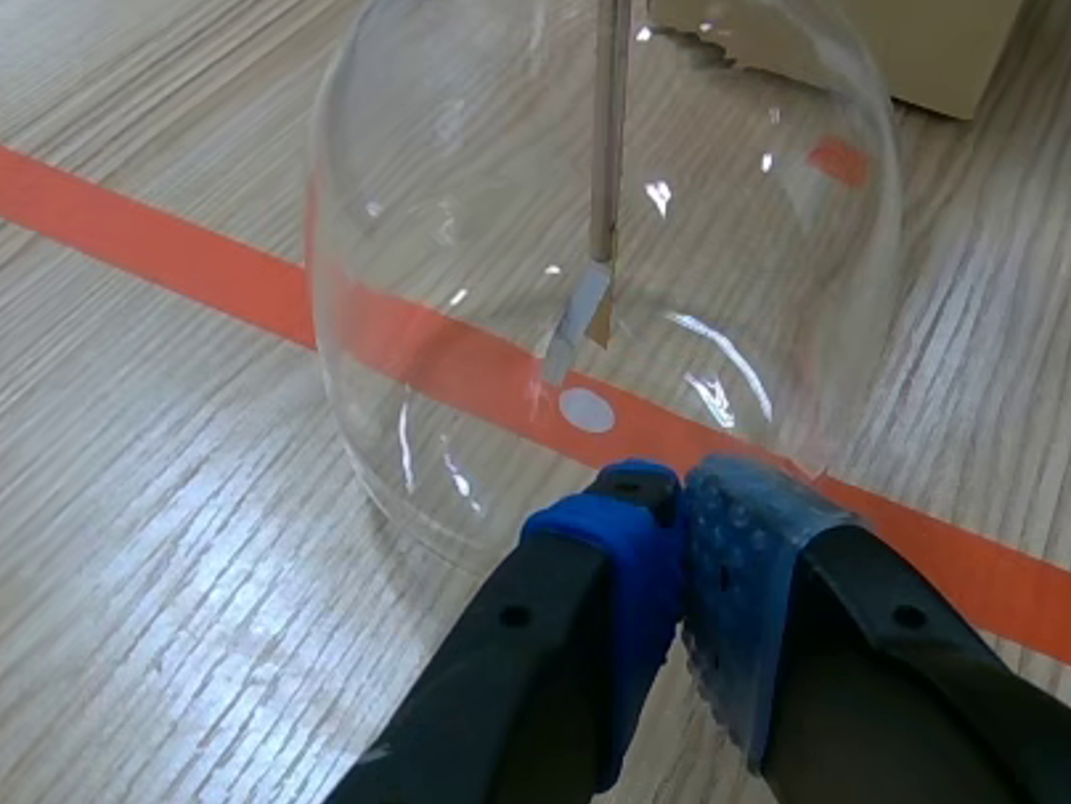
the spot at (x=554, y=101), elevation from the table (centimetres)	8.8
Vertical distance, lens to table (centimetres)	16.1
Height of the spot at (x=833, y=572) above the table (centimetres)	8.1
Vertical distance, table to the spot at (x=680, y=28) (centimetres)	9.6
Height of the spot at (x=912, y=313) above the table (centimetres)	0.0
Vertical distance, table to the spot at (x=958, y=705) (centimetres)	9.0
